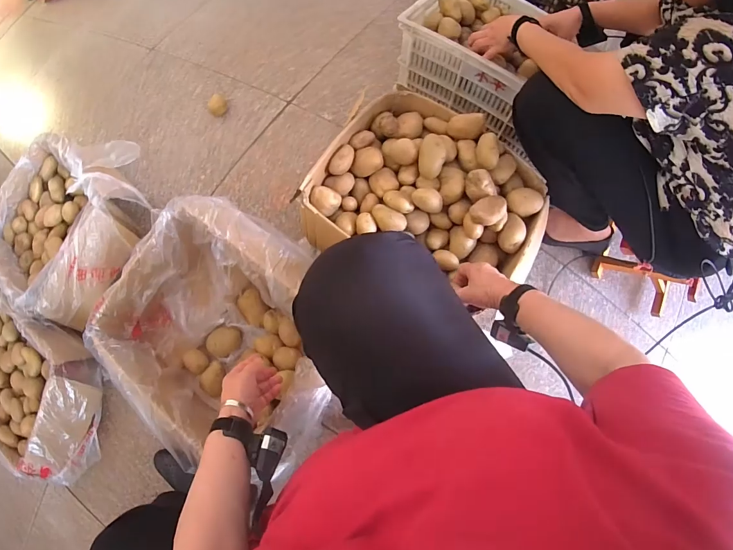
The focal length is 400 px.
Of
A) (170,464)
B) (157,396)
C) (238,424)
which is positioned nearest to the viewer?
(238,424)

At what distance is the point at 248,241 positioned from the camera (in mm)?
640

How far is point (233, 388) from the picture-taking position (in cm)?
51.4

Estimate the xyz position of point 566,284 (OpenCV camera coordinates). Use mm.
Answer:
(483, 17, 863)

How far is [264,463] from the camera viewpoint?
1.479 ft

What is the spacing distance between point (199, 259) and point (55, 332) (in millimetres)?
391

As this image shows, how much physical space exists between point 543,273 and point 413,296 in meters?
0.634

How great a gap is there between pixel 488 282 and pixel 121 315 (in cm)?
68.2

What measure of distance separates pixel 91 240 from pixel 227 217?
1.092ft

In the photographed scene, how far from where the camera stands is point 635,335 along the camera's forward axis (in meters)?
0.840

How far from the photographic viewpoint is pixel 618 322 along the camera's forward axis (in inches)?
33.24

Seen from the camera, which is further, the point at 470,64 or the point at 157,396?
the point at 470,64

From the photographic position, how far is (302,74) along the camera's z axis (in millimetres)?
1012

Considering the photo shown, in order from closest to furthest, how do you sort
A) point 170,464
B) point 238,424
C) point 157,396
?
point 238,424, point 157,396, point 170,464

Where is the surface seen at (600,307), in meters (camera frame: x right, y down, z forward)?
(0.584, 0.071, 0.855)

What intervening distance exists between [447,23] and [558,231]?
0.542 metres

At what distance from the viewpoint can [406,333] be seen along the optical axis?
0.354 metres

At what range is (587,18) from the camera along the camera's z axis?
0.609 metres

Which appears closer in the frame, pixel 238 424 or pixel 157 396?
pixel 238 424

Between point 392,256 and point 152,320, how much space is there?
2.152ft

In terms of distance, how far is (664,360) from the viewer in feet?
2.711

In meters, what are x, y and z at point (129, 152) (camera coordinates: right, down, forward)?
(-0.550, -0.298, 0.774)

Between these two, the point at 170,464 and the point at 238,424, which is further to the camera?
the point at 170,464
